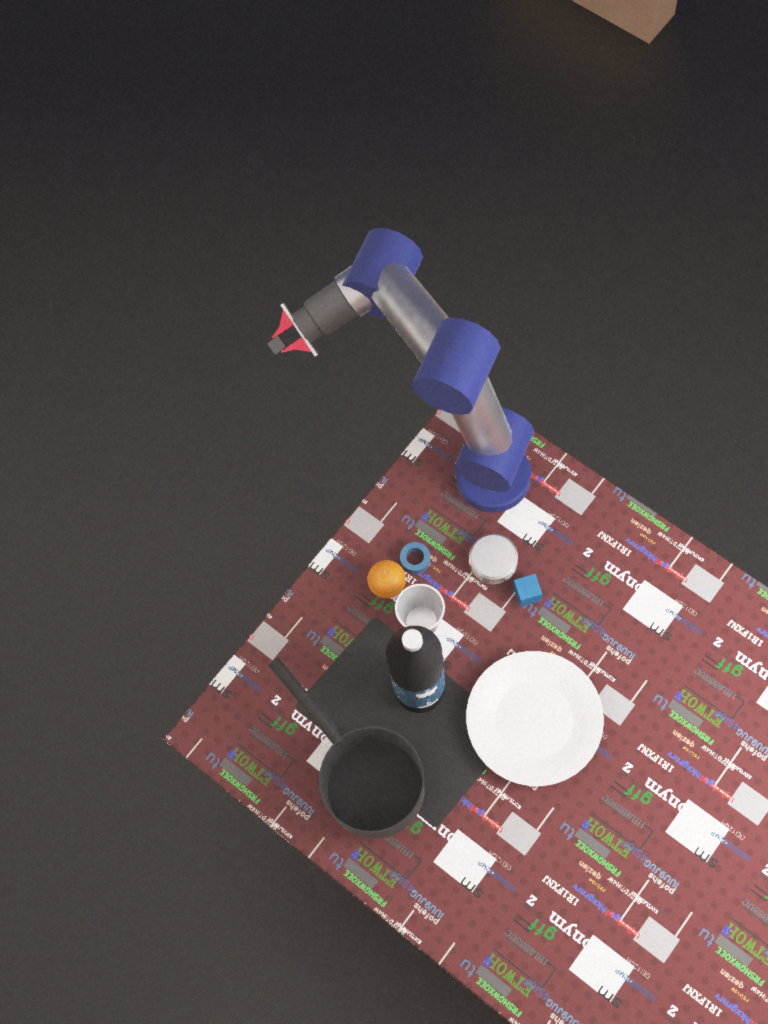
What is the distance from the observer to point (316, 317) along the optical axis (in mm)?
2253

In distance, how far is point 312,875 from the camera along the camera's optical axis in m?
2.973

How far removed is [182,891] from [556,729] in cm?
112.7

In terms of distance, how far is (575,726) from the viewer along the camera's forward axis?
2.264m

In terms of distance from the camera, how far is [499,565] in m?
2.343

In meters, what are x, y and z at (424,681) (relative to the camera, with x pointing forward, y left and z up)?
(2.095, -0.063, -0.263)

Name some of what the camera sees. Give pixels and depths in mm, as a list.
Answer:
- cube [527, 590]: 2321 mm
- can [493, 558]: 2349 mm

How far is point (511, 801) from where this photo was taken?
2232 mm

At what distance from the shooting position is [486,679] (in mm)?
2287

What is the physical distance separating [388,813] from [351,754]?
0.383 ft

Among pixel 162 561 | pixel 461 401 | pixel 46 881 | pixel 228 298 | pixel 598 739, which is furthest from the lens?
pixel 228 298

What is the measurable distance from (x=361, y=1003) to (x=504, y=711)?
3.139 feet

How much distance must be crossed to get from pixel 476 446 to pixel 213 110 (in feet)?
6.238

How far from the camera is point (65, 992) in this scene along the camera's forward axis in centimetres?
291.7

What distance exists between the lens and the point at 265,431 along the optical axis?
11.043 feet

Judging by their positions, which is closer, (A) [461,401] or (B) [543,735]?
(A) [461,401]

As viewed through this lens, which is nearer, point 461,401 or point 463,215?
point 461,401

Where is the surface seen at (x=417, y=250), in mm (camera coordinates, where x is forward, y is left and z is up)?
(2251, -56, 437)
